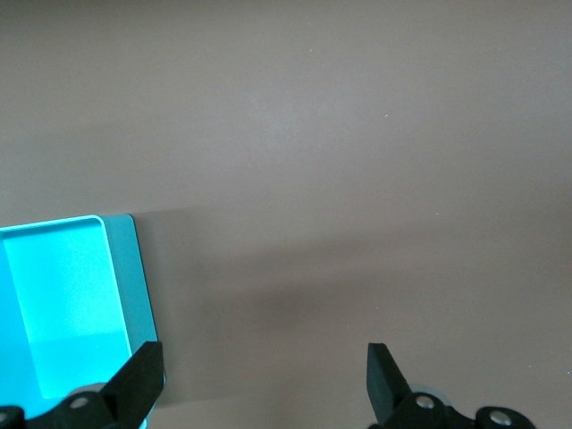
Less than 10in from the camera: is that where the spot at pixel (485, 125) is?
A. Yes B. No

B

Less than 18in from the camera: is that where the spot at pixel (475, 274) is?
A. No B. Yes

A

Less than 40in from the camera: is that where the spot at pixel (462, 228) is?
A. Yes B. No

A

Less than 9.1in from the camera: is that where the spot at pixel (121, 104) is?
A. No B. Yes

A

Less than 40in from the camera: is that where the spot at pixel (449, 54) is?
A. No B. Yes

B

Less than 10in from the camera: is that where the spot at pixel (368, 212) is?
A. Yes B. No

B

